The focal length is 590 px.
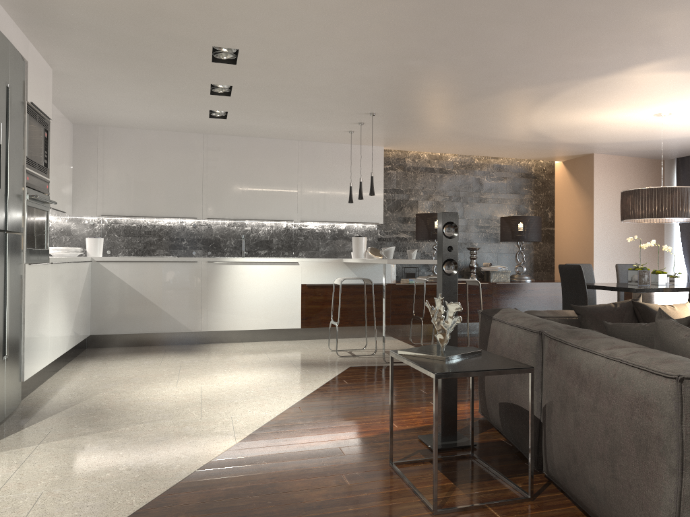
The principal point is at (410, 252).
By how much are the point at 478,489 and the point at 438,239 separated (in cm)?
130

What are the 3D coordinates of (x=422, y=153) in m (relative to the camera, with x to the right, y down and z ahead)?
(0.18, -1.41, 8.47)

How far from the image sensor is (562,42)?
13.3 feet

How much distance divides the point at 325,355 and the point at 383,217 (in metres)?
2.43

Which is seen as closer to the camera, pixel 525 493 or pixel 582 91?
pixel 525 493

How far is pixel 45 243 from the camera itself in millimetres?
4611

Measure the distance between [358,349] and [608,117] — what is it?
3648 mm

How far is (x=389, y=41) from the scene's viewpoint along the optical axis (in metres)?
4.06

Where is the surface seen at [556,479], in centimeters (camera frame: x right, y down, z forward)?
(63, 98, 255)

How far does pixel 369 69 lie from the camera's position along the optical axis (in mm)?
4674

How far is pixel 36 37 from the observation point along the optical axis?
4.03 meters

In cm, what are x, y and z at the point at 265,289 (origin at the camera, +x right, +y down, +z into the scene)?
(-172, 44, 705)

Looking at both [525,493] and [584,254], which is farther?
[584,254]

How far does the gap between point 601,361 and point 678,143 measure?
623 cm

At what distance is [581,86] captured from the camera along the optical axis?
5086 millimetres

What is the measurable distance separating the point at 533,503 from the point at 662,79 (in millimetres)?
3791

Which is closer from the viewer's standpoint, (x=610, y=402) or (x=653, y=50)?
(x=610, y=402)

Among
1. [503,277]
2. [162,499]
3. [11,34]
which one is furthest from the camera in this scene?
[503,277]

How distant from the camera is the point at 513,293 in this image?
815cm

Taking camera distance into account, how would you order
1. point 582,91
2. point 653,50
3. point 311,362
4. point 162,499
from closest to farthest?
point 162,499 → point 653,50 → point 582,91 → point 311,362

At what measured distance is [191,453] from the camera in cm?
305

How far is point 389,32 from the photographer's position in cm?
390

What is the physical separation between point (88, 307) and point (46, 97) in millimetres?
2580
